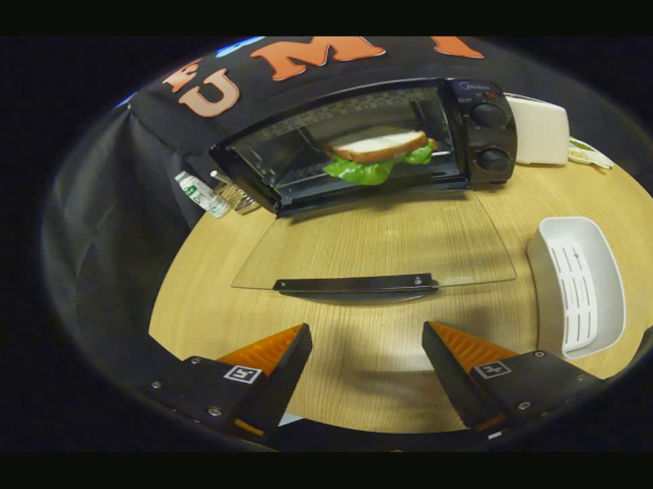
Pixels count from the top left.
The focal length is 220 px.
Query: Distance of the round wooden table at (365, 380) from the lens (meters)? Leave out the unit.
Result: 0.170
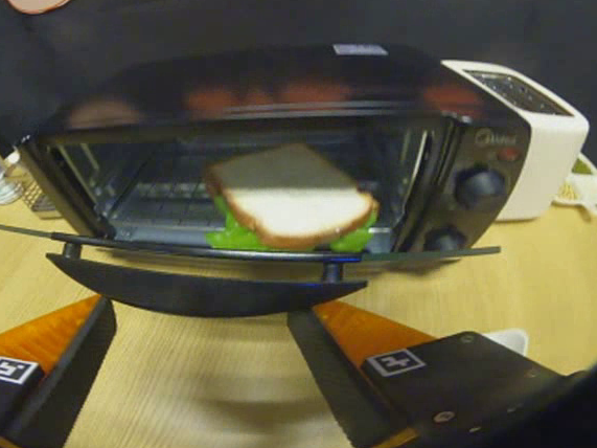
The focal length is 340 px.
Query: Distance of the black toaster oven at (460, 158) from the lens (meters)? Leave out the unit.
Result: 0.189
